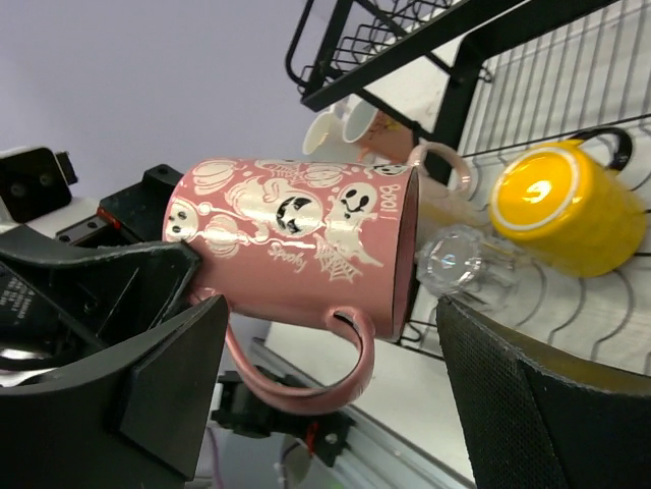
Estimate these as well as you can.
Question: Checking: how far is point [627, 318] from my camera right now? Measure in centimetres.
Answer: 31.3 centimetres, roughly.

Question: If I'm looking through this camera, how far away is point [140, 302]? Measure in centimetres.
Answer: It's 19.7 centimetres away.

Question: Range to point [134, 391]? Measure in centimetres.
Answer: Depth: 8.2 centimetres.

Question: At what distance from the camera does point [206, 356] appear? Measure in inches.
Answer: It's roughly 5.0 inches from the lens.

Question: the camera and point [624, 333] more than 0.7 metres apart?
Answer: No.

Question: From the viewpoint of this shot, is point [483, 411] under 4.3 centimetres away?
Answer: No.

